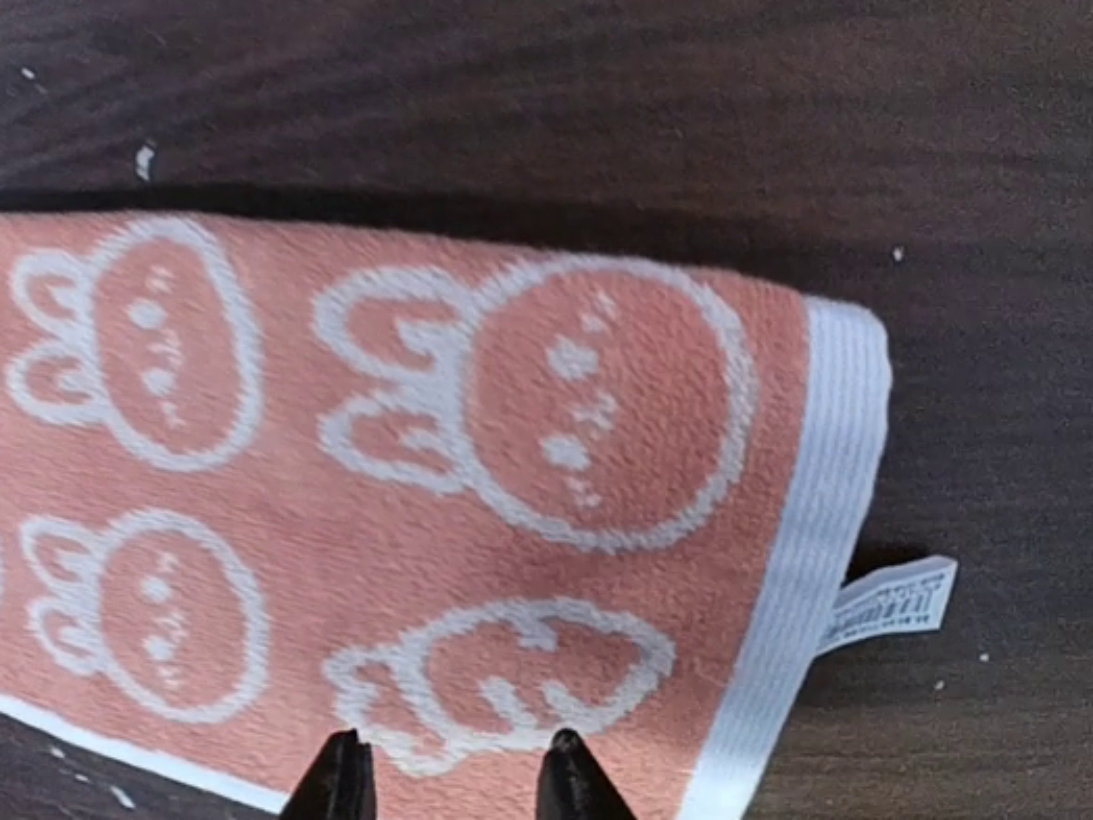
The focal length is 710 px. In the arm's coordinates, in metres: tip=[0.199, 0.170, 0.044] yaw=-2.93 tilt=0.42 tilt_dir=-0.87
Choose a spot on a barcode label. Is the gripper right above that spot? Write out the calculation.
Barcode label: pixel (902, 597)
Where the gripper would land: (486, 679)
Error right in the picture ~ 0.079 m
Error up in the picture ~ 0.013 m
Picture right, in the arm's axes = (cos(yaw), sin(yaw)) = (cos(-2.93), sin(-2.93)) = (-0.978, -0.210)
Picture up, in the arm's axes = (-sin(yaw), cos(yaw)) = (0.210, -0.978)
Move = error right * picture right + error up * picture up = 0.079 * (-0.978, -0.210) + 0.013 * (0.210, -0.978) = (-0.075, -0.029) m
Goal = tip + move = (0.199, 0.170) + (-0.075, -0.029) = (0.124, 0.141) m
Length of the move = sqrt((-0.075)**2 + (-0.029)**2) = 0.080 m
Lined up (within 0.02 m)? 0.080 >= 0.02, so no
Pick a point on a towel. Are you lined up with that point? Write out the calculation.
Towel: pixel (207, 493)
Where the gripper would land: (486, 679)
Error right in the picture ~ -0.053 m
Error up in the picture ~ 0.033 m
Picture right, in the arm's axes = (cos(yaw), sin(yaw)) = (cos(-2.93), sin(-2.93)) = (-0.978, -0.210)
Picture up, in the arm's axes = (-sin(yaw), cos(yaw)) = (0.210, -0.978)
Move = error right * picture right + error up * picture up = -0.053 * (-0.978, -0.210) + 0.033 * (0.210, -0.978) = (0.059, -0.021) m
Goal = tip + move = (0.199, 0.170) + (0.059, -0.021) = (0.258, 0.149) m
Length of the move = sqrt(0.059**2 + (-0.021)**2) = 0.063 m
Lined up (within 0.02 m)? 0.063 >= 0.02, so no
